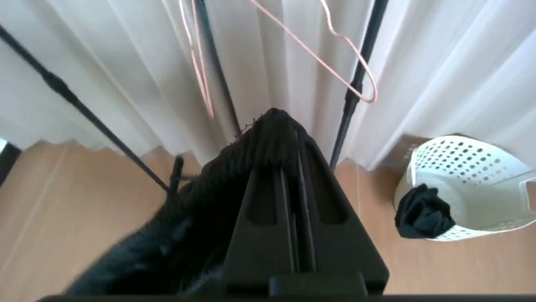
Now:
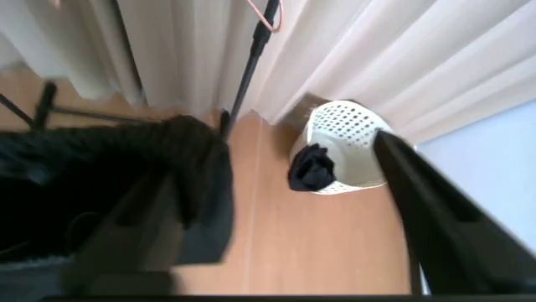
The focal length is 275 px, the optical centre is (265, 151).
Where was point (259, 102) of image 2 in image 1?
[353, 150]
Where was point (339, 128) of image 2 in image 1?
[448, 165]
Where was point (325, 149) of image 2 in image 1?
[435, 190]
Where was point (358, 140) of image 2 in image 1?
[474, 176]
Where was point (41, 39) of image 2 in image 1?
[175, 126]
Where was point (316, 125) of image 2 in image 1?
[418, 165]
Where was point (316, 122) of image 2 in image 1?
[418, 161]
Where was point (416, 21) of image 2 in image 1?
[521, 44]
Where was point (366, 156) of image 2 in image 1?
[490, 193]
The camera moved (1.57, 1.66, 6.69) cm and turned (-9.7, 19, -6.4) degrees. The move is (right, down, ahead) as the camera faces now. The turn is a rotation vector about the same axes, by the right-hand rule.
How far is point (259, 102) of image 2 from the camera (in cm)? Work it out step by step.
Same point in image 1: (353, 150)
Lens distortion: small
Without the rotation = (353, 150) rotated by (9.7, -19, 6.4) degrees = (262, 108)
Shift in y = 108 - 102 = 6 px, too small to triangulate
Estimated depth: about 128.4 cm
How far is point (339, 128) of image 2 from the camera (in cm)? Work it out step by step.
Same point in image 1: (448, 165)
Lens distortion: small
Without the rotation = (448, 165) rotated by (9.7, -19, 6.4) degrees = (337, 132)
Shift in y = 132 - 128 = 4 px, too small to triangulate
Estimated depth: about 134.1 cm
